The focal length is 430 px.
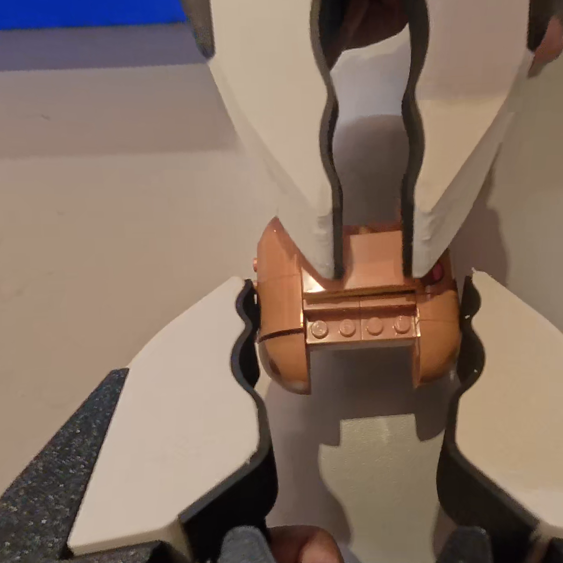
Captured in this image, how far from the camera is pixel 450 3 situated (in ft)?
0.288

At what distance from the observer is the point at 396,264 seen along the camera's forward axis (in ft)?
0.387

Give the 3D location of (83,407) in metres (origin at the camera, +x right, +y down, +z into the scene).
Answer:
(-0.035, 0.024, 0.087)

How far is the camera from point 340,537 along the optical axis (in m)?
0.158

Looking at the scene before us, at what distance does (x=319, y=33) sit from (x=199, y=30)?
0.083 feet

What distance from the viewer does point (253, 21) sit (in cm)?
9.6

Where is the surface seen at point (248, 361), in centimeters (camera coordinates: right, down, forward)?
(-0.6, 1.9, 10.4)

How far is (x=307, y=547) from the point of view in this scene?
0.104m

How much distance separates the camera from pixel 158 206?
0.235 metres

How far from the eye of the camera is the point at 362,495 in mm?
162

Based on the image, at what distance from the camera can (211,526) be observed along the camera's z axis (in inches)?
2.66

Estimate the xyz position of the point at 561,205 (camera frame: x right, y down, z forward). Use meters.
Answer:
(0.137, -0.037, 0.191)

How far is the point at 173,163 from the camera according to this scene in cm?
24.4
